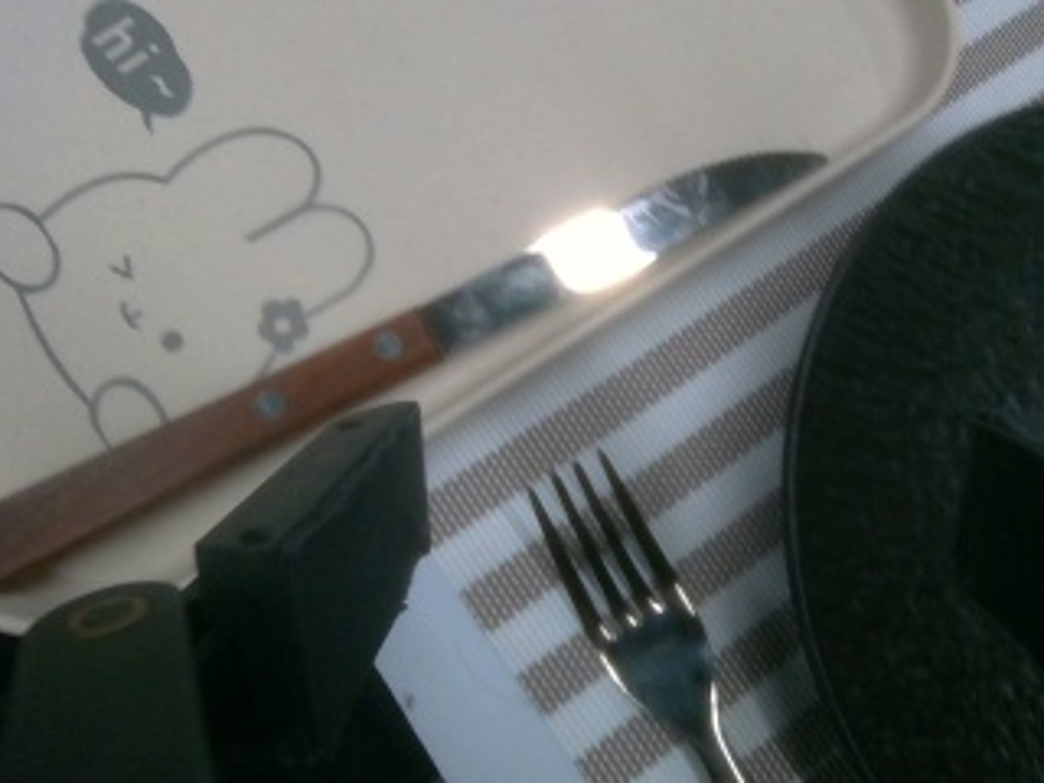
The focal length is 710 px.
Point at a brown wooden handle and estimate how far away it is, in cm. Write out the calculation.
Location: (24, 530)
Endpoints: (183, 417), (211, 472)
Apparent span = √((211 − 183)² + (472 − 417)²) = 62 px
Physical span ≈ 1.3 cm
Distance = focal length × physical span / apparent span = 710 × 1.3 / 62 = 14.9 cm
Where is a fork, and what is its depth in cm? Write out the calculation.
Location: (647, 634)
Endpoints: (599, 653), (691, 604)
Apparent span = √((691 − 599)² + (653 − 604)²) = 104 px
Physical span ≈ 2.4 cm
Distance = focal length × physical span / apparent span = 710 × 2.4 / 104 = 16.4 cm
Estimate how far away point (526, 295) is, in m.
0.17
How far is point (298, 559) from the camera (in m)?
0.07
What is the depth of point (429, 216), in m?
0.17
